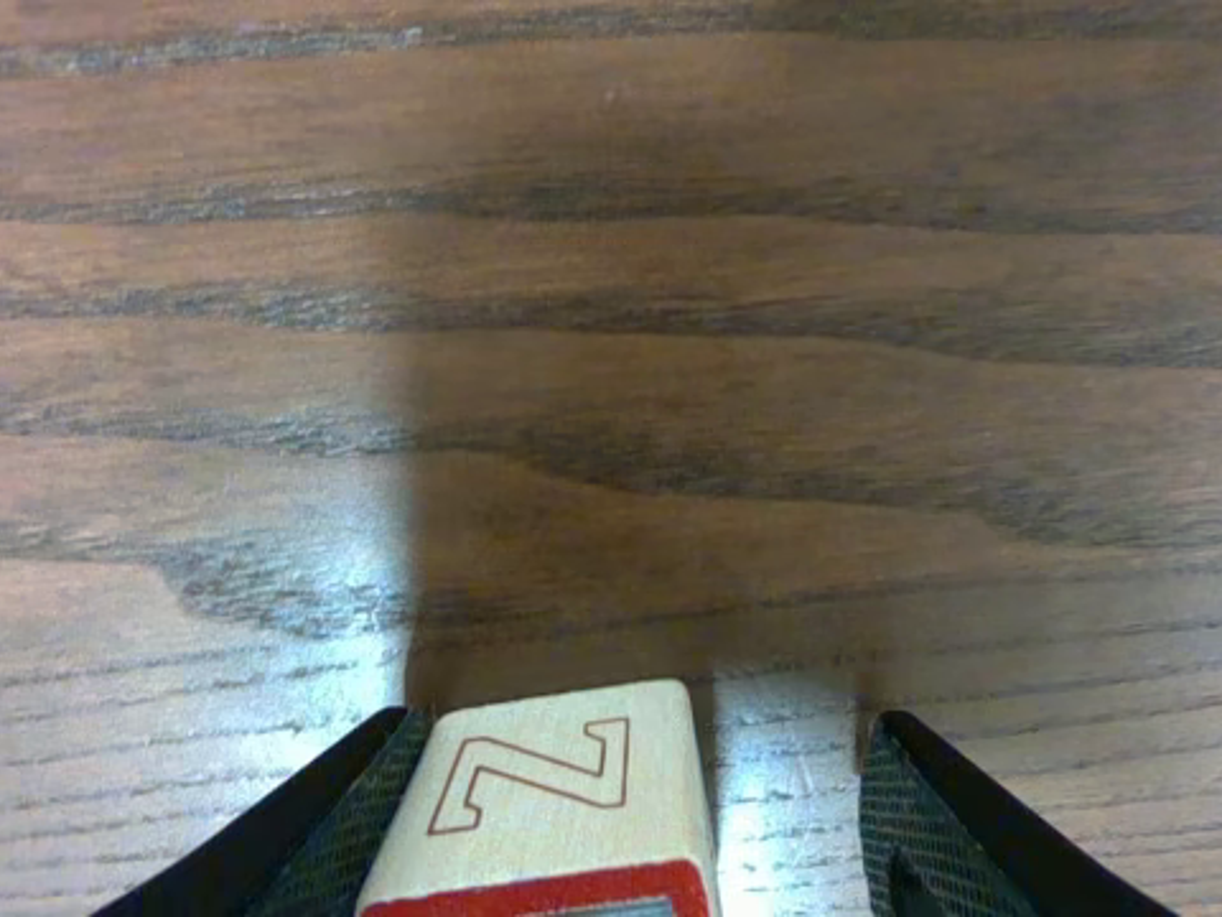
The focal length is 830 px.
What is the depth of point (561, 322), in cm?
8.7
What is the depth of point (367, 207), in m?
0.084
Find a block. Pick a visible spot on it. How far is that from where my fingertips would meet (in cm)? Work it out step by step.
Where the fingertips would meet: pixel (629, 751), depth ≈ 9.5 cm
Block: pixel (556, 813), depth ≈ 7.5 cm
Forward = object depth − fingertip depth = 7.5 − 9.5 = -2.0 cm
Right of the fingertips ≈ -0.6 cm
Down from the fingertips ≈ -0.2 cm
Total distance = √(forward² + right² + down²) = √((-2.0)² + (-0.6)² + (-0.2)²) = 2.1 cm
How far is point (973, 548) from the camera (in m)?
0.092
